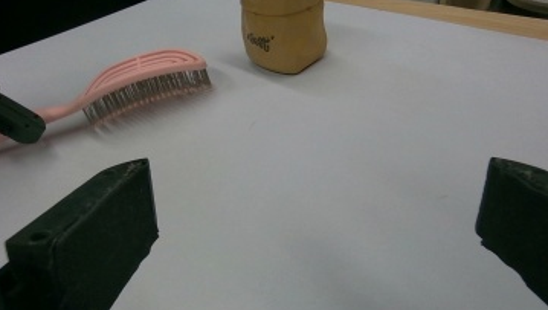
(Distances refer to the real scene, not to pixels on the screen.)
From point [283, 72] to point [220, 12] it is 9.0 inches.
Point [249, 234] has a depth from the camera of 7.6 inches.
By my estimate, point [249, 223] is 7.8 inches from the camera.
